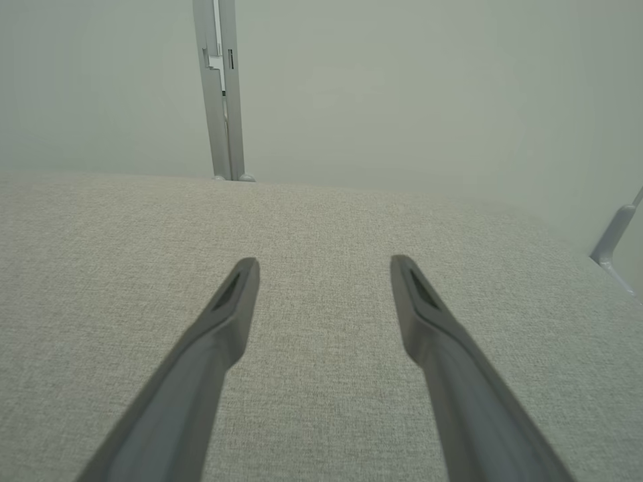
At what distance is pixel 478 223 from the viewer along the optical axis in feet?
1.30

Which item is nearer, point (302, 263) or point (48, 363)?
point (48, 363)

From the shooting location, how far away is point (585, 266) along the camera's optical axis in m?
0.35

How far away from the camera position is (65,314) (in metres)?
0.23

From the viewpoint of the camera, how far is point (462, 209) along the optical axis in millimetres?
430

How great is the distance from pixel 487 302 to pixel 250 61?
2.042 ft

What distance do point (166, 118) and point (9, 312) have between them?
586 mm

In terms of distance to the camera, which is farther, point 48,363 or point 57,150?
point 57,150

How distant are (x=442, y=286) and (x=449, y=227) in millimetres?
117

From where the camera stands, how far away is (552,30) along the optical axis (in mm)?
611

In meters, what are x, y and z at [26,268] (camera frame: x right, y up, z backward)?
(-0.243, -0.022, -0.259)

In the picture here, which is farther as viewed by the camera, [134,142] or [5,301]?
[134,142]

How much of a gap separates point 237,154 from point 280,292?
1.885 feet

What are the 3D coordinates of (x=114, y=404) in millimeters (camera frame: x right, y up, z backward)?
(-117, -92, -181)

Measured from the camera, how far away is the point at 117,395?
0.18 meters

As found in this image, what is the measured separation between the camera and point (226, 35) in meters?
0.63

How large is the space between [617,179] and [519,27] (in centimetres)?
43.8

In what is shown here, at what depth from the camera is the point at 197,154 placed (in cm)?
74.6

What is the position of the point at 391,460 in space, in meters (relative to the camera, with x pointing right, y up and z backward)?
(0.037, -0.116, -0.173)

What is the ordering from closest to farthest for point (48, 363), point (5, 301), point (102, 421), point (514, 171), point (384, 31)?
point (102, 421) → point (48, 363) → point (5, 301) → point (384, 31) → point (514, 171)

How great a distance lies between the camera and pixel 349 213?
15.17 inches

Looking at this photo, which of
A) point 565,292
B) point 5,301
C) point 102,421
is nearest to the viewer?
point 102,421

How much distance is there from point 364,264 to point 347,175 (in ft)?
1.68
